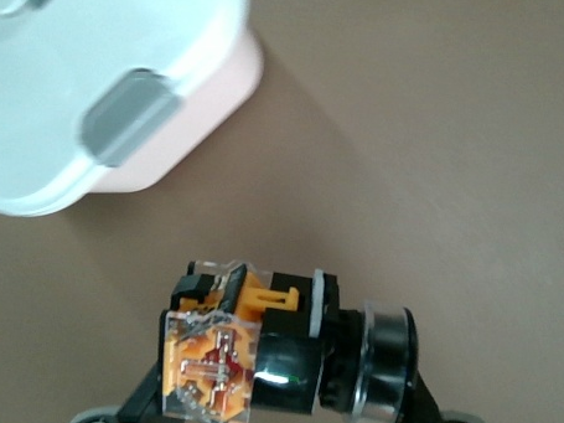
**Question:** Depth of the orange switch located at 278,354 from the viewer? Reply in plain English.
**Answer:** I'd estimate 4.7in.

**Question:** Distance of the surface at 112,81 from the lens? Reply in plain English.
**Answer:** 12.3in, roughly.

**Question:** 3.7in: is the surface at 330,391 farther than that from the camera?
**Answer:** Yes.

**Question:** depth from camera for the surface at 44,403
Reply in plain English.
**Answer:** Depth: 19.4in.

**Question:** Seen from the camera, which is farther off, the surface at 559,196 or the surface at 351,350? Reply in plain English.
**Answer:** the surface at 559,196

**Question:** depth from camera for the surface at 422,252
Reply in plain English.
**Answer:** It's roughly 16.1in from the lens.

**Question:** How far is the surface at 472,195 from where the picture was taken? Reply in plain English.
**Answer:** Estimated at 15.7in.

